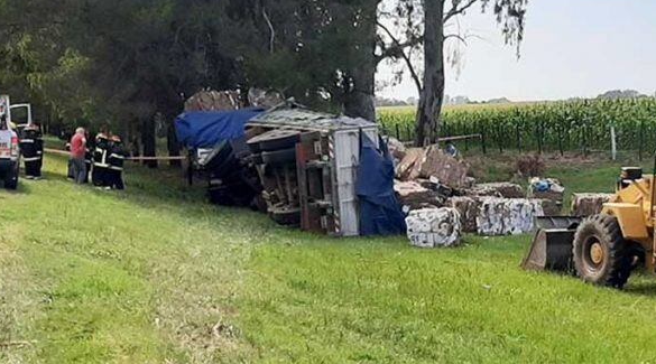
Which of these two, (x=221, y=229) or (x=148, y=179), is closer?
(x=221, y=229)

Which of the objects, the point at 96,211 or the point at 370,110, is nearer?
the point at 96,211

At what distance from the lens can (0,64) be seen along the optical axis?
138 feet

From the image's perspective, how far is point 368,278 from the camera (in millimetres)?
12441

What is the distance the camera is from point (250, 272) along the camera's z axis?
12.3 m

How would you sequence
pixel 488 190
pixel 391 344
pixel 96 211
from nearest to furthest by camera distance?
pixel 391 344 < pixel 96 211 < pixel 488 190

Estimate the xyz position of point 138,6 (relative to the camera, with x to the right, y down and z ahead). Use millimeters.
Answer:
(-5121, -4758, 25261)

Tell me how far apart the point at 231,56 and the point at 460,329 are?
18.6 metres

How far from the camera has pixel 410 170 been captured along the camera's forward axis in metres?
22.7

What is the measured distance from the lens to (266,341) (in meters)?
8.22

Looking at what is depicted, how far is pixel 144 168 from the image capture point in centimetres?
3334

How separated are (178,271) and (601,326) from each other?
4911 millimetres

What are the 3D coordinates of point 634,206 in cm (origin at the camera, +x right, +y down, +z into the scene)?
(420, 34, 1284)

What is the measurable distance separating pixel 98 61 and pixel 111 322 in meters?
19.8

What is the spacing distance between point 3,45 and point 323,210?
52.5 ft

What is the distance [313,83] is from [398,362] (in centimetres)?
1933

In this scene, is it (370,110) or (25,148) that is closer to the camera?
(25,148)

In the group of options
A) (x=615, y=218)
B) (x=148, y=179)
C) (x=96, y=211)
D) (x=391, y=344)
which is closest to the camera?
(x=391, y=344)

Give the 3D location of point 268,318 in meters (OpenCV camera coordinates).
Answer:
(-0.59, 1.35, 9.24)

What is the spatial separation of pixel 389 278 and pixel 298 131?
8210 millimetres

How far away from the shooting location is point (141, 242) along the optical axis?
1388cm

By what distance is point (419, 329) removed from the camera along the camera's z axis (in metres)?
9.40

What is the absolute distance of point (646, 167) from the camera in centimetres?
3277
